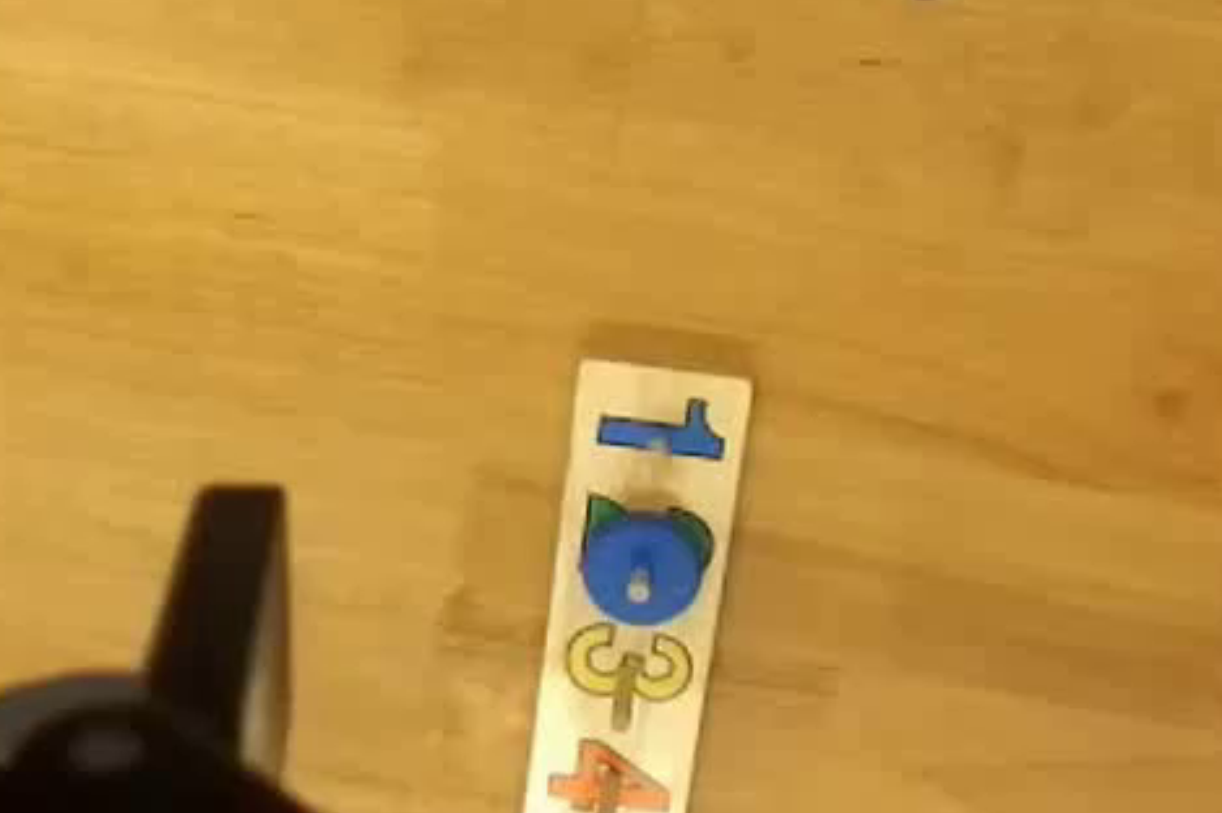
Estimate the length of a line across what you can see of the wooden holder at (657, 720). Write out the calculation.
Real size ≈ 5.5 cm
Edges: (543, 644), (708, 665)
Size in the image = √((708 − 543)² + (665 − 644)²) = 166 px
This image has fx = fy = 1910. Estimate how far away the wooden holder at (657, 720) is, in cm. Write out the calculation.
Depth = focal length × real size ÷ size in the image = 1910 × 5.5 ÷ 166 = 63.3 cm
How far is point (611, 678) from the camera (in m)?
0.634
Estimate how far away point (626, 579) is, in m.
0.618
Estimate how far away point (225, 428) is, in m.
0.627
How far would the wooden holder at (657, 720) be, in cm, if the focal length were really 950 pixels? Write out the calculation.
Depth = focal length × real size ÷ size in the image = 950 × 5.5 ÷ 166 = 31.5 cm
